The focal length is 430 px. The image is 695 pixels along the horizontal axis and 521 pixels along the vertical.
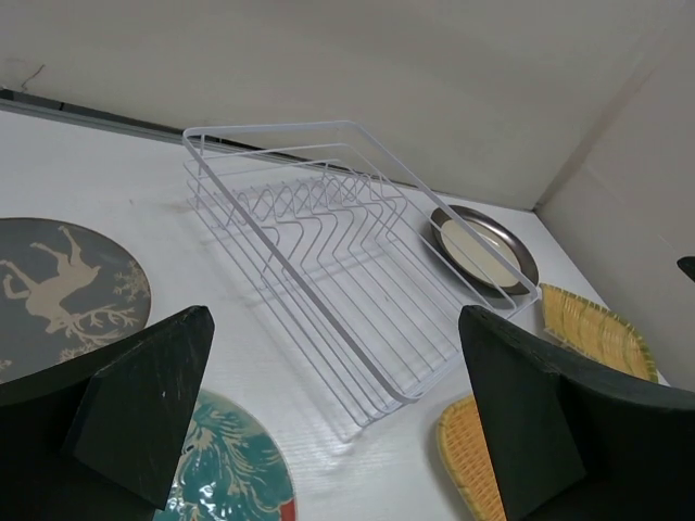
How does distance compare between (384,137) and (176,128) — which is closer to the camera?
(176,128)

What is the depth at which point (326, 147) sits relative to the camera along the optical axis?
0.784m

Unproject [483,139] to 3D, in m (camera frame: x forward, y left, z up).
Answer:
(0.875, -0.275, 0.263)

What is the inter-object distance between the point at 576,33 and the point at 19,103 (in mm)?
898

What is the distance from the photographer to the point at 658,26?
79.6cm

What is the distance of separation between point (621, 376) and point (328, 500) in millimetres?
369

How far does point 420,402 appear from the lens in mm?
510

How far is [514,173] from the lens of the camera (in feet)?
3.192

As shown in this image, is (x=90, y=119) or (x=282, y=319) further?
(x=90, y=119)

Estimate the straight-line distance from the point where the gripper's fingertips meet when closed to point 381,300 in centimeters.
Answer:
46.1

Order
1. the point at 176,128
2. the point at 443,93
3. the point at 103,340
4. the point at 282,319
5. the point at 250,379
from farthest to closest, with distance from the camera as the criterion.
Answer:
the point at 443,93
the point at 176,128
the point at 282,319
the point at 250,379
the point at 103,340

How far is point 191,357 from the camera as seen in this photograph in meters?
0.132

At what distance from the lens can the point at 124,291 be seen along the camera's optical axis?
0.428 metres

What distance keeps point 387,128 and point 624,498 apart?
30.83 inches

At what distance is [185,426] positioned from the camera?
12.8 centimetres

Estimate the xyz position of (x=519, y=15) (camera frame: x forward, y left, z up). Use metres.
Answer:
(0.699, -0.281, 0.418)

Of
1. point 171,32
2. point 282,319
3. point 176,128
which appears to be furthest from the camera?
point 176,128

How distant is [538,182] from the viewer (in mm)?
1024

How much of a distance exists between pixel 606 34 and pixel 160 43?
768mm

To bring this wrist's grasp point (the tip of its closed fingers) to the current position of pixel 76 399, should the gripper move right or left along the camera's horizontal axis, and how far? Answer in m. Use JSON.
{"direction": "left", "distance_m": 0.045}

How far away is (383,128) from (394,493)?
0.608m

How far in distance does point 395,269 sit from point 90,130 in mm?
486

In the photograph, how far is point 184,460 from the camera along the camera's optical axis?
1.166ft

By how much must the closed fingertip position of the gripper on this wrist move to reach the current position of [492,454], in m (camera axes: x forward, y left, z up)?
(-0.028, -0.047, -0.038)

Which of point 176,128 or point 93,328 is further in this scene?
point 176,128

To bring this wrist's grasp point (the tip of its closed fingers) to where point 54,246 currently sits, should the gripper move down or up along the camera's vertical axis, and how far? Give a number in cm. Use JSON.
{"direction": "up", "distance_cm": 3.6}

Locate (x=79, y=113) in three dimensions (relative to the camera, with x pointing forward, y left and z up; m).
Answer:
(0.609, 0.393, 0.222)
